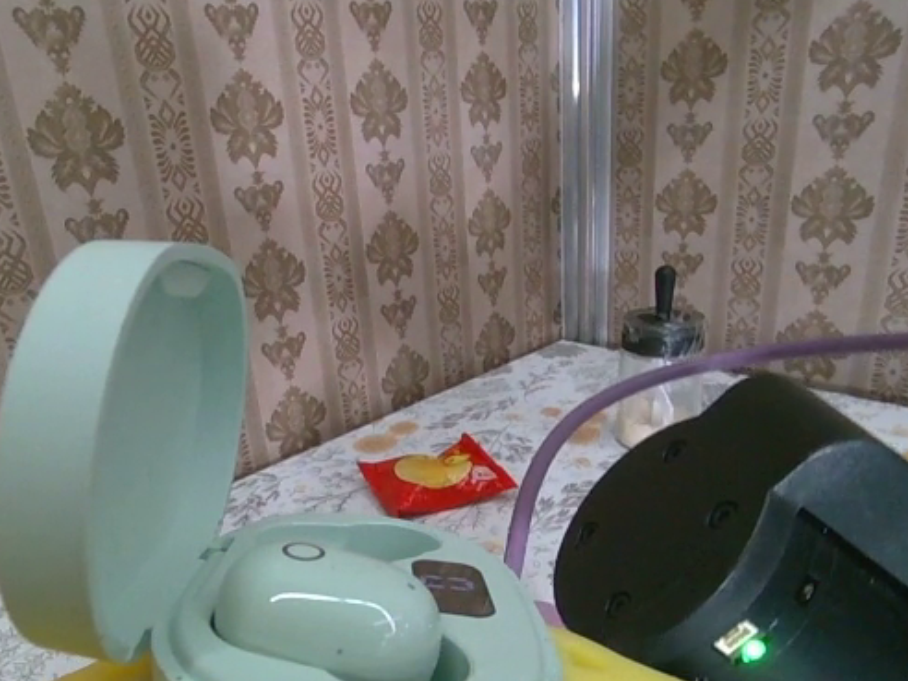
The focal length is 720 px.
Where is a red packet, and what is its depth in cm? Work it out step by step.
Position in the image: (418, 482)
Edge pixels: (375, 493), (495, 462)
Apparent span = √((495 - 375)² + (493 - 462)²) = 124 px
True span ≈ 9.9 cm
Depth = focal length × true span / apparent span = 720 × 9.9 / 124 = 57.5 cm
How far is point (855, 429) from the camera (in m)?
0.123
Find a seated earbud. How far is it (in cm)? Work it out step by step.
Position in the image: (344, 611)
Edge pixels: (225, 577), (440, 646)
Apparent span = √((440 - 225)² + (646 - 577)²) = 226 px
True span ≈ 2.1 cm
Depth = focal length × true span / apparent span = 720 × 2.1 / 226 = 6.7 cm
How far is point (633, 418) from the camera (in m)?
0.599
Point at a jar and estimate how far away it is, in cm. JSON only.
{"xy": [656, 342], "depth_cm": 55.6}
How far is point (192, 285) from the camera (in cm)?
8.2
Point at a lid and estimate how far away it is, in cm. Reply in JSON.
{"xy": [146, 477], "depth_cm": 7.8}
